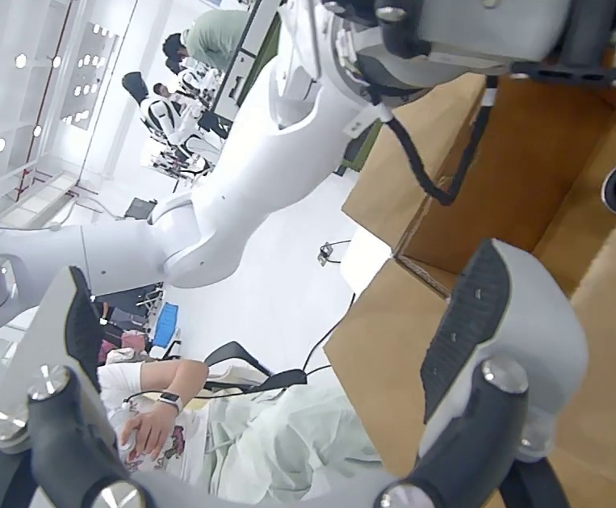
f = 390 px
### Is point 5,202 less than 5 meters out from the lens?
No.

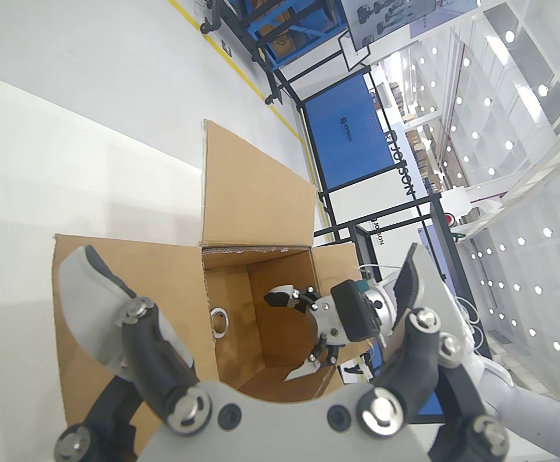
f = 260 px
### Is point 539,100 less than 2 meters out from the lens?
No.

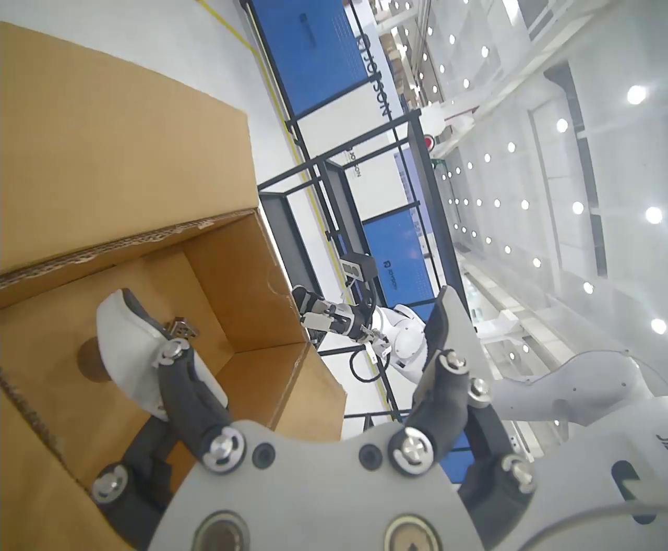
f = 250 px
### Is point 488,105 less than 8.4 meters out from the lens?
Yes.

